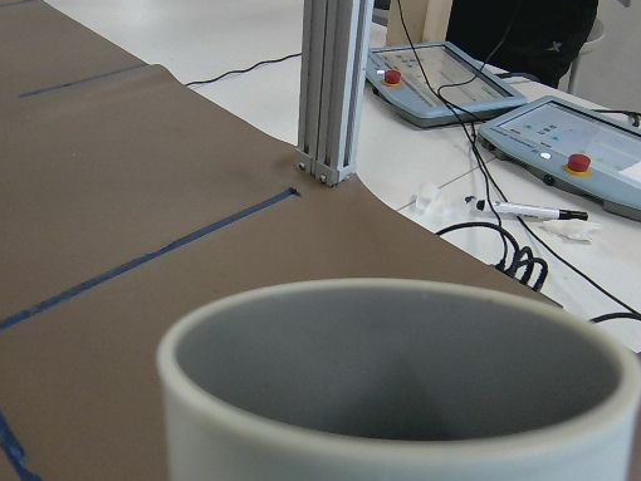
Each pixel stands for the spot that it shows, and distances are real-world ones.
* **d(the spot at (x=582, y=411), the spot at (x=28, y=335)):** 0.424 m
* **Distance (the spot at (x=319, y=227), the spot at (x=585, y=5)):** 1.153 m
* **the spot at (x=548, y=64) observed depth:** 1.390 m
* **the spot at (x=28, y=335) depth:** 0.438 m
